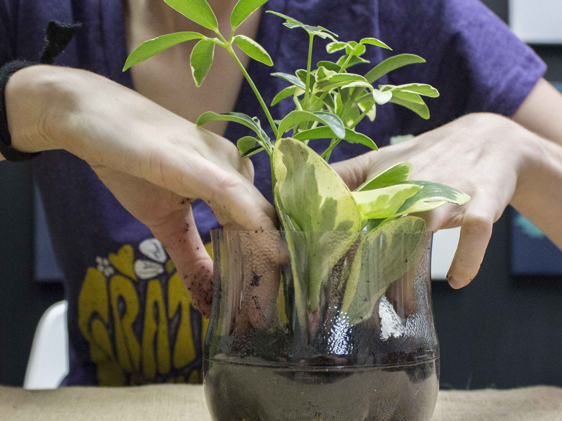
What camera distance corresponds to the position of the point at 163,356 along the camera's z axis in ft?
2.82

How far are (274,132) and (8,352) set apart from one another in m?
1.32

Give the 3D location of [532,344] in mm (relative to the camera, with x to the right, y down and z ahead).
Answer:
(631, 336, 1555)

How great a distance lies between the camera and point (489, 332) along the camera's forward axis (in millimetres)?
1557

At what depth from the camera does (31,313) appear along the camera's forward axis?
1.56 m

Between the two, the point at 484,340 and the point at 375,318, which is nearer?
the point at 375,318

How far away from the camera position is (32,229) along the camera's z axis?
155cm

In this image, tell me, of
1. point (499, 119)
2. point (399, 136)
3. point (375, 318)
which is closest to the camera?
point (375, 318)

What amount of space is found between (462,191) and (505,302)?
1.20 metres

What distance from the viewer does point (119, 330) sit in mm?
863

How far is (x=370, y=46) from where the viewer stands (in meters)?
0.86

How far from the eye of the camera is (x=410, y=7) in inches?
33.7

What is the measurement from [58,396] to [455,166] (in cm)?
49

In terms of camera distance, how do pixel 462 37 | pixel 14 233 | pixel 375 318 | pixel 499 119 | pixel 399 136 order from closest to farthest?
pixel 375 318, pixel 499 119, pixel 462 37, pixel 399 136, pixel 14 233

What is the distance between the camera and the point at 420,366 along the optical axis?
15.8 inches

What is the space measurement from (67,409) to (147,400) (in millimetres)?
79

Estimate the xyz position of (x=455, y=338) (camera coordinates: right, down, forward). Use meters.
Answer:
(0.44, 0.32, 1.56)

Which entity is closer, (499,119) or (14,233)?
(499,119)

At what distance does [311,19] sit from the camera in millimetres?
853

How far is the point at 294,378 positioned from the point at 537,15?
1427 millimetres

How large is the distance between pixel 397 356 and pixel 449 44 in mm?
554

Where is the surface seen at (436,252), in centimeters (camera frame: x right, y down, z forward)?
(37, 10, 147)

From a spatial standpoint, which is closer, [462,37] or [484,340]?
[462,37]
